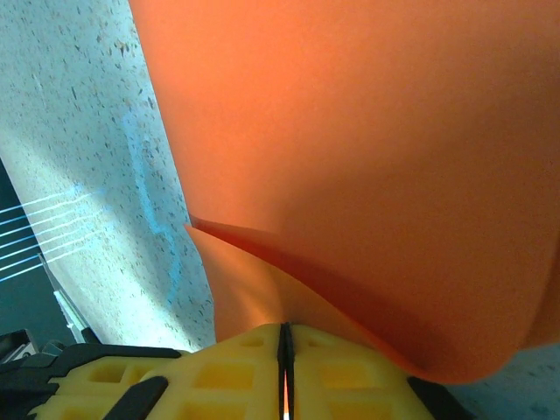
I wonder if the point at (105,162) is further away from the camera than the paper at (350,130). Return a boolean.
true

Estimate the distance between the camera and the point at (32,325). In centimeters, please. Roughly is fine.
About 58 cm.

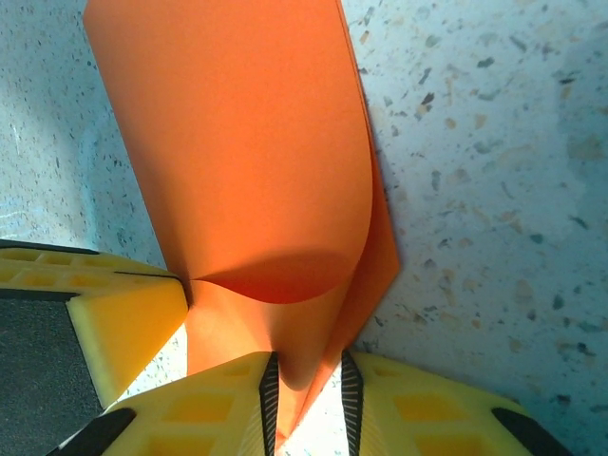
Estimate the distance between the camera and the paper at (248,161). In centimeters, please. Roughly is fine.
About 10 cm.

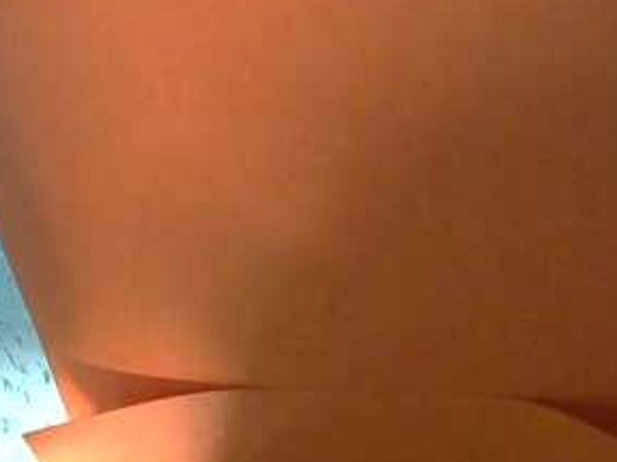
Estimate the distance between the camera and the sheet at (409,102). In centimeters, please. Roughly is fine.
About 6 cm.

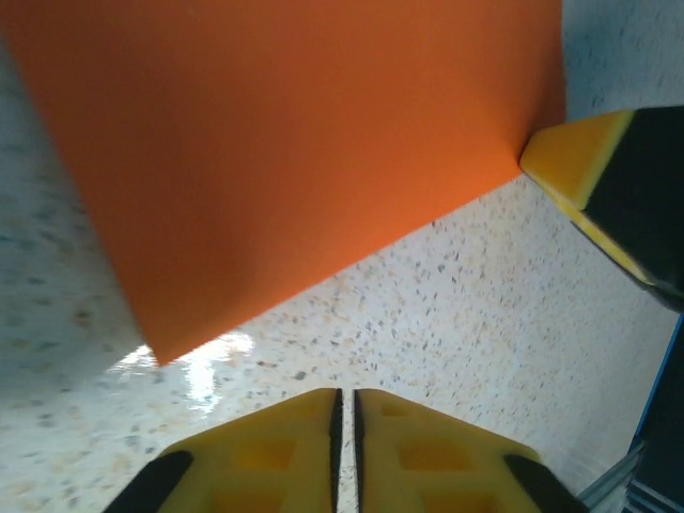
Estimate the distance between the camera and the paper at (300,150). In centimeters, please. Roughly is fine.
About 11 cm.

